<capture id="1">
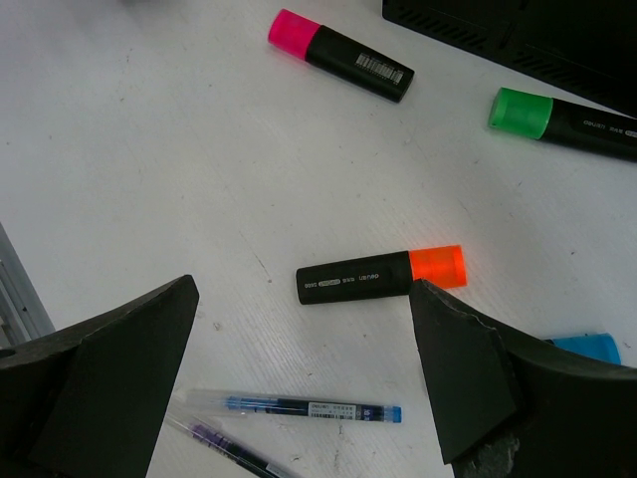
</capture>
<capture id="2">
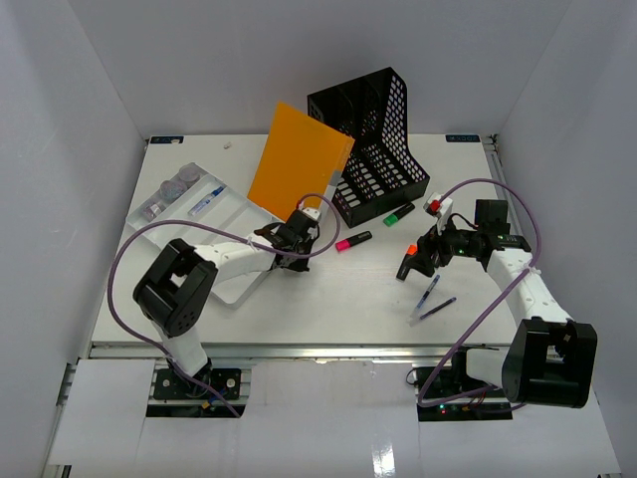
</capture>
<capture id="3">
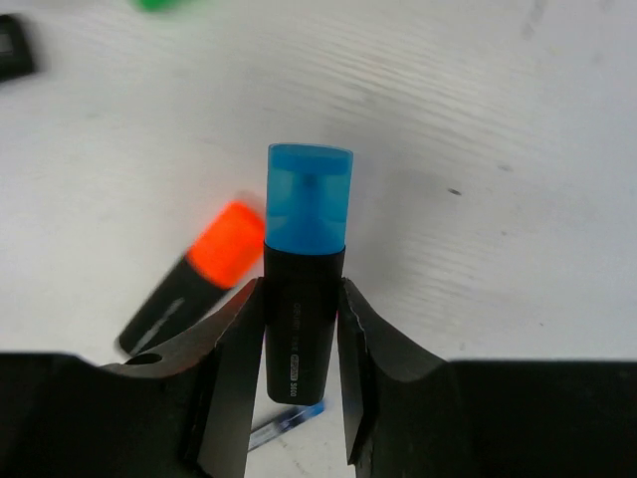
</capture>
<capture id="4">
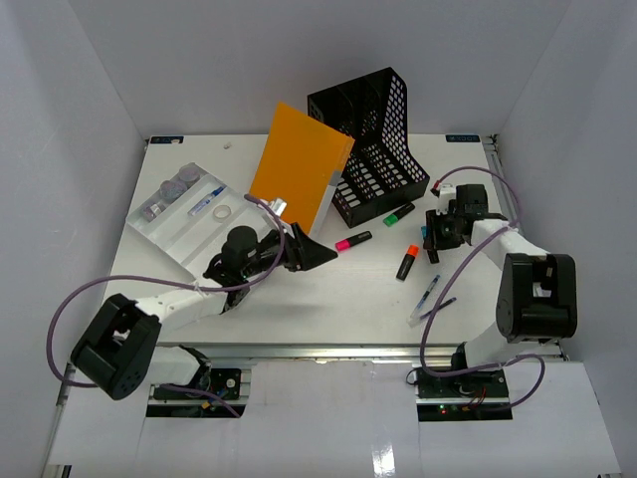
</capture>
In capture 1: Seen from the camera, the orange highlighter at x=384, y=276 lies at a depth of 0.24 m.
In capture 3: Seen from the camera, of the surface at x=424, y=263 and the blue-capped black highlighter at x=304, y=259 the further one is the surface at x=424, y=263.
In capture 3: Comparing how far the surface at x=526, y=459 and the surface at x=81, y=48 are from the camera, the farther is the surface at x=81, y=48.
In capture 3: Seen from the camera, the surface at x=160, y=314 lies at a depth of 0.20 m.
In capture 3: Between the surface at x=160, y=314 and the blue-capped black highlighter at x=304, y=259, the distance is 0.11 m.
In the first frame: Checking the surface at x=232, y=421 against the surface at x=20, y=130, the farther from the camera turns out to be the surface at x=20, y=130.
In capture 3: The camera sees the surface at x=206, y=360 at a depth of 0.07 m.
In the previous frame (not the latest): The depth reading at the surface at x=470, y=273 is 0.18 m.
